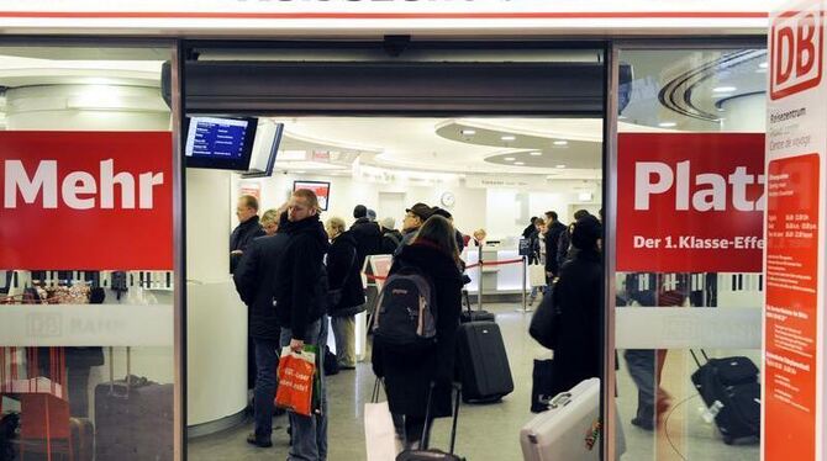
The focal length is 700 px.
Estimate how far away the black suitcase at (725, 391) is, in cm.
259.6
